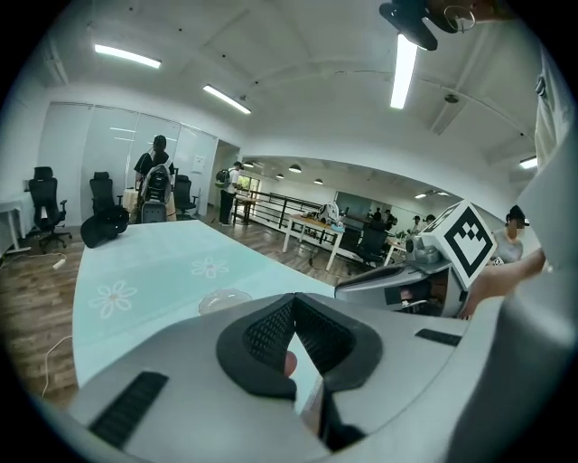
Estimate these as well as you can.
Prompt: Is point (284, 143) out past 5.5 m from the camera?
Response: no

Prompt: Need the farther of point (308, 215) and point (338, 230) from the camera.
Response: point (308, 215)

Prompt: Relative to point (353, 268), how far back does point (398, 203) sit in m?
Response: 1.23

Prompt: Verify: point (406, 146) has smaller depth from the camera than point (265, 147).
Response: yes

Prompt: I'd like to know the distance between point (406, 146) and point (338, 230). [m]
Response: 2.43

